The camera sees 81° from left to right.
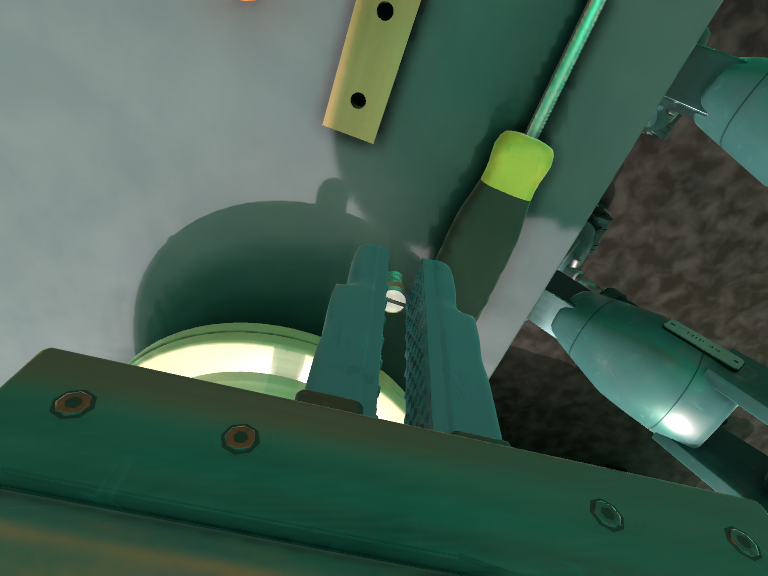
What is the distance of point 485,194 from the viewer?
19.8 cm

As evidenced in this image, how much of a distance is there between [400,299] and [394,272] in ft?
0.05

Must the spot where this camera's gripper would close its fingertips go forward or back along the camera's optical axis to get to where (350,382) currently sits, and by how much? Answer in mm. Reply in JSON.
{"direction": "back", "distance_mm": 64}

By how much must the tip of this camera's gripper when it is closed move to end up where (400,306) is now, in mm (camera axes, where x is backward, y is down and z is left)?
(0, 10, -1)

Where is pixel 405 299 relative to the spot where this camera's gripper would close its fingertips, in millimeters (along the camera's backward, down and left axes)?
(1, 7, -2)

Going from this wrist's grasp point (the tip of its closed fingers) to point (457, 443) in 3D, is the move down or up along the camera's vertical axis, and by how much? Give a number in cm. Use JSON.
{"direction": "down", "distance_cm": 2.6}

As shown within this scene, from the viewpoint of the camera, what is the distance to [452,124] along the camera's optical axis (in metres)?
0.20

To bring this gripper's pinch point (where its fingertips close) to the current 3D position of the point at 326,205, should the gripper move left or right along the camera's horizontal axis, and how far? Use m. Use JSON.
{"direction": "left", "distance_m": 0.034}

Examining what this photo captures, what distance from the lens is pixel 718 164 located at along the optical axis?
3.137 feet

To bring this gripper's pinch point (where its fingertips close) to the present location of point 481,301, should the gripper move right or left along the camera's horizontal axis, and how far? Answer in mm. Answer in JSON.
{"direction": "right", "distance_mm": 42}

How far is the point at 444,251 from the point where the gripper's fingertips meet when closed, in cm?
6.7

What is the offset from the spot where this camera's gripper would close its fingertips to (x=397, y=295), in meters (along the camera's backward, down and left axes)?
(0.002, 0.006, 0.000)

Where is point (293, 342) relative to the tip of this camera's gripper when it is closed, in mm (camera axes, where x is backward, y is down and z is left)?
(-64, 30, 48)

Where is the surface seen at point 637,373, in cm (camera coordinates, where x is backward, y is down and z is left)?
(-47.4, 9.0, -26.7)

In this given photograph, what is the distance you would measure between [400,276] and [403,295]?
0.01 meters

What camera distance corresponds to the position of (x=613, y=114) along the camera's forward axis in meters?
0.20

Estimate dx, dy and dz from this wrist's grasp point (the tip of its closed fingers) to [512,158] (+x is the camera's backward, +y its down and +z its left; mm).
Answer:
(-36, -51, -49)

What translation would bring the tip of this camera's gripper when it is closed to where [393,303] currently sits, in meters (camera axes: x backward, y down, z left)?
(0.000, 0.009, 0.002)

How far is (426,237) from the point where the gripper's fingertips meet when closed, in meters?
0.09
